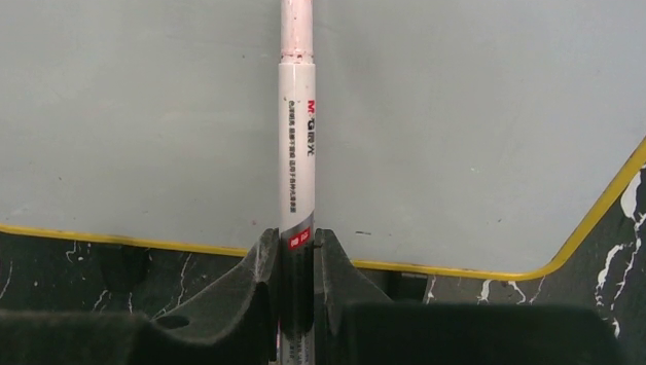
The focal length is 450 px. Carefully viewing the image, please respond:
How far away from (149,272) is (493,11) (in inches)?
8.51

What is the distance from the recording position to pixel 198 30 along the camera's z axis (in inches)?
5.34

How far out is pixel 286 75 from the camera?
0.390ft

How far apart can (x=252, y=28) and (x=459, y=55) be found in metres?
0.062

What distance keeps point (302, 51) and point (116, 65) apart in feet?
0.232

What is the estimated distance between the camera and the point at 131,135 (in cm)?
17.3

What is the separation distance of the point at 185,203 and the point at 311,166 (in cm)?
9.9

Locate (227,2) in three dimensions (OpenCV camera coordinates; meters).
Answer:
(-0.027, -0.052, 0.128)

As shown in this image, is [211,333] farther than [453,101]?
No

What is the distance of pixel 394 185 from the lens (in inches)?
7.04

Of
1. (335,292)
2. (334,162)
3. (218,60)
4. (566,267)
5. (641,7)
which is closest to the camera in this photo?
(335,292)

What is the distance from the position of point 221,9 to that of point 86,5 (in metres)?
0.042

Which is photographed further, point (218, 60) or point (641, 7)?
point (218, 60)

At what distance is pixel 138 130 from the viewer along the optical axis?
170 mm

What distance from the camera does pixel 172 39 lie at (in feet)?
0.456

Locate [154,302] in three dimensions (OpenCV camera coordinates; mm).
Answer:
(-94, 68, 249)

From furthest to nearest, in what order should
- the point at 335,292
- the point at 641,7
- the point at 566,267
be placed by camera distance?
the point at 566,267 → the point at 641,7 → the point at 335,292

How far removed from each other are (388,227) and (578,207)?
0.077 m

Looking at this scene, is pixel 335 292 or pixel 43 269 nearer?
pixel 335 292

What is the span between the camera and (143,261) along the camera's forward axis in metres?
0.245

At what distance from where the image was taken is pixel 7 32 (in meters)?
0.143

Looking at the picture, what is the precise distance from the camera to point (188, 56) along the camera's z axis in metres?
0.143

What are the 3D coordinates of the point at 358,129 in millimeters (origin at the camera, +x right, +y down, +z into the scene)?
(13, -19, 159)
